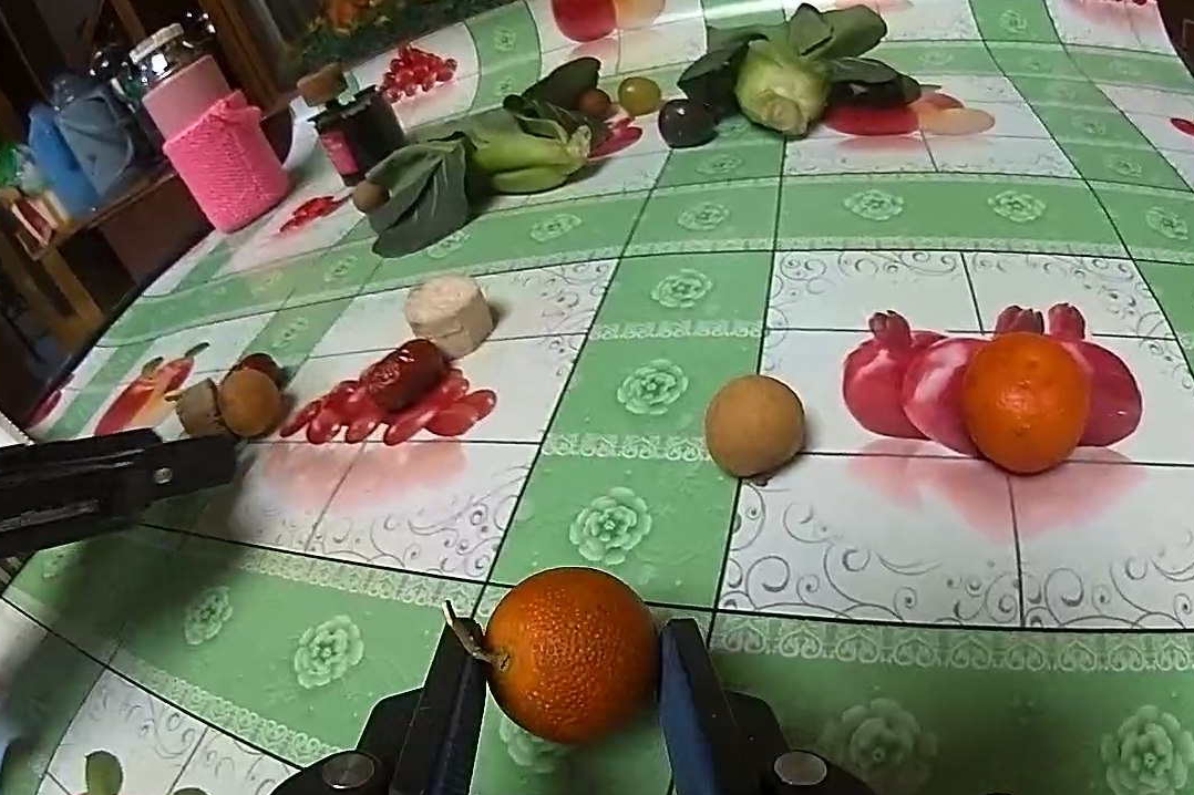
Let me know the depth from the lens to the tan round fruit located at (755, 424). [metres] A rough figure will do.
0.15 m

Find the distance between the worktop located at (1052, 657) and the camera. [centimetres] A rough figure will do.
11 cm

